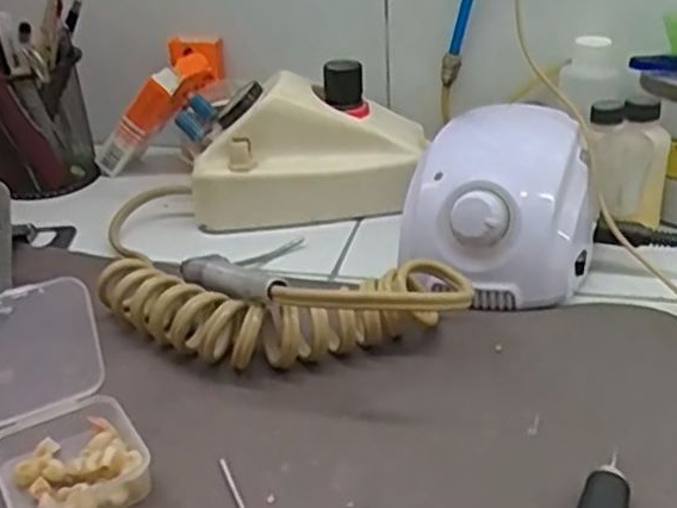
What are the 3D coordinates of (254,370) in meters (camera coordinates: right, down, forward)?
(-0.042, 0.058, 0.389)

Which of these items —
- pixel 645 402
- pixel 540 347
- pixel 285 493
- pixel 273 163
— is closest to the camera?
pixel 285 493

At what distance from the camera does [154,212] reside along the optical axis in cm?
55.6

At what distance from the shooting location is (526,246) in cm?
40.9

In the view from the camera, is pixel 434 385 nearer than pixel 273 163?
Yes

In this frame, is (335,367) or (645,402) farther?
(335,367)

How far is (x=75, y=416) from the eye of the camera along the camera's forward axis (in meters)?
0.344

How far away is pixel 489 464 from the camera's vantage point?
0.327 meters

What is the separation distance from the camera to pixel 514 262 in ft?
1.347

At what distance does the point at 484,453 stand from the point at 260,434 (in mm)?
100

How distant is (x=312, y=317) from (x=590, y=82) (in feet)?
0.964

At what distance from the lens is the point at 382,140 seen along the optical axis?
51.3 centimetres

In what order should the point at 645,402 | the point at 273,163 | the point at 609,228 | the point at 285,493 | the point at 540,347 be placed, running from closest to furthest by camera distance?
the point at 285,493, the point at 645,402, the point at 540,347, the point at 609,228, the point at 273,163

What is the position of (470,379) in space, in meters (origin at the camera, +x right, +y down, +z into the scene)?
(0.064, 0.061, 0.373)

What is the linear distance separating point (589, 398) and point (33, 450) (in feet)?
0.804

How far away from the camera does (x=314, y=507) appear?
31.2 centimetres

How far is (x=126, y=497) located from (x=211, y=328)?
91 millimetres

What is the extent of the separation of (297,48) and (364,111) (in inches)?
8.96

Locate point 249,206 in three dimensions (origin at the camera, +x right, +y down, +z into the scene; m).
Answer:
(-0.060, -0.032, 0.524)

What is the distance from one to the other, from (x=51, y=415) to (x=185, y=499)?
74mm

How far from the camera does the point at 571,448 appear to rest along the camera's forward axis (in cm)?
32.9

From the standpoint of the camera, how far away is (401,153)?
0.516 m

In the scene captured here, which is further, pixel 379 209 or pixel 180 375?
pixel 379 209
